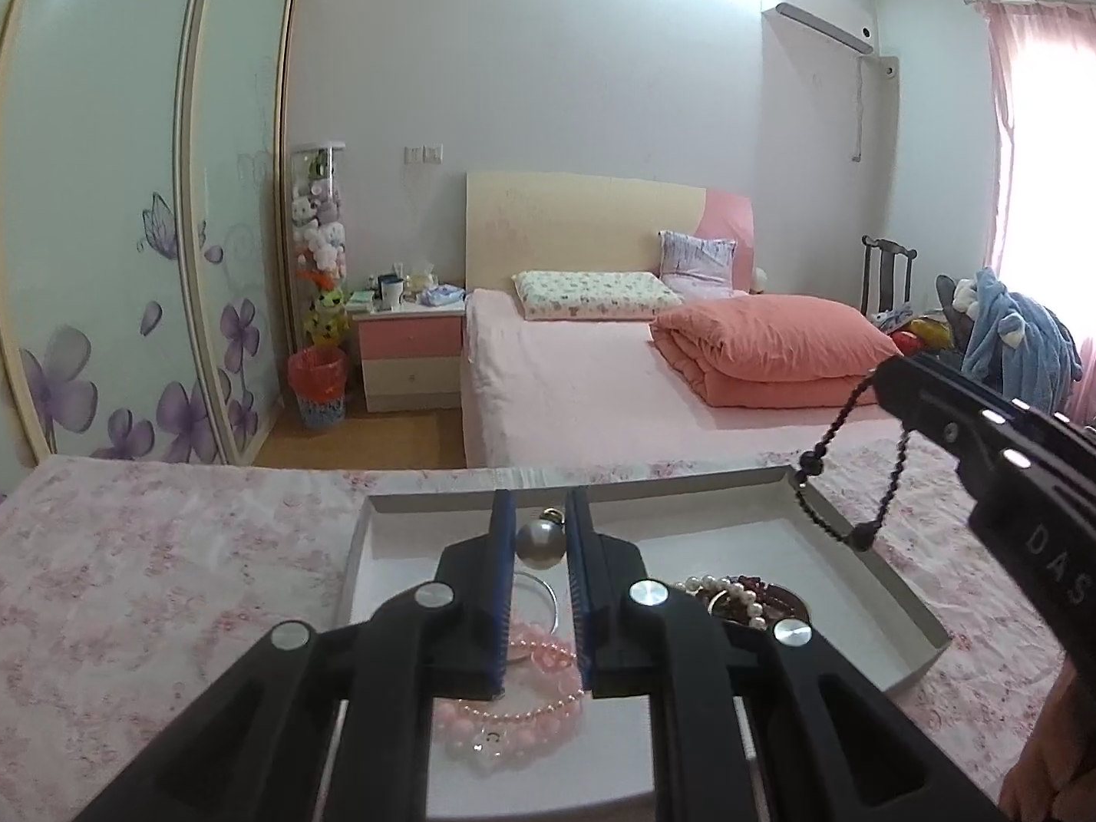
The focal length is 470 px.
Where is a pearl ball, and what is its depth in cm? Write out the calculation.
Location: (539, 542)
Edge pixels: (538, 516), (542, 569)
Size in the image = √((542 − 538)² + (569 − 516)²) = 53 px
Real size ≈ 1.4 cm
Distance from the camera = focal length × real size ÷ size in the image = 470 × 1.4 ÷ 53 = 12.4 cm
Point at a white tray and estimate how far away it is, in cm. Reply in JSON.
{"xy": [886, 579], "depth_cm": 22.6}
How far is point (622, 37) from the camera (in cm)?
179.3
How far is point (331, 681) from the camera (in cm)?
6.2
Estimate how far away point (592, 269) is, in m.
2.16
